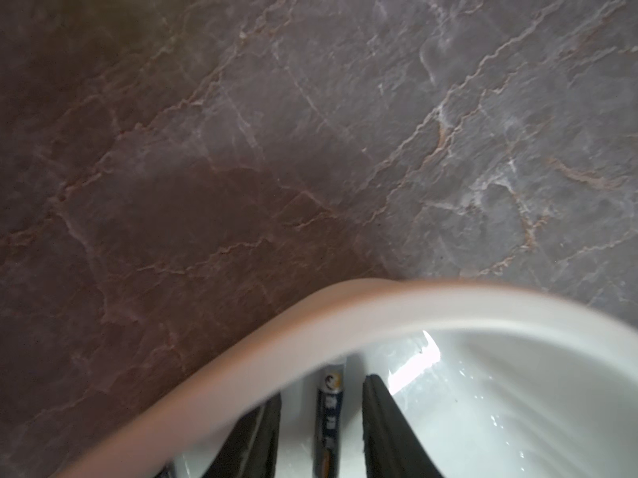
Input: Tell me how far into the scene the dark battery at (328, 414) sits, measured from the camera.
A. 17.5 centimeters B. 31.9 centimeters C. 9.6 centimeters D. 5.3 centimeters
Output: C
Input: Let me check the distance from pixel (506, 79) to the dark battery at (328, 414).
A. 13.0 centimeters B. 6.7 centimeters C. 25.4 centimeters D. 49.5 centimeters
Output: A
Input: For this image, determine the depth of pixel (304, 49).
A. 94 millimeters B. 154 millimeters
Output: A
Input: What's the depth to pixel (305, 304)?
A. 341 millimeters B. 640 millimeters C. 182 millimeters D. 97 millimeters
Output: D
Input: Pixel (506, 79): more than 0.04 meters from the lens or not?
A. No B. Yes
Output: B
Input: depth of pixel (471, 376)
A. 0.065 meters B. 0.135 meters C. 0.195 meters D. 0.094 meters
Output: D
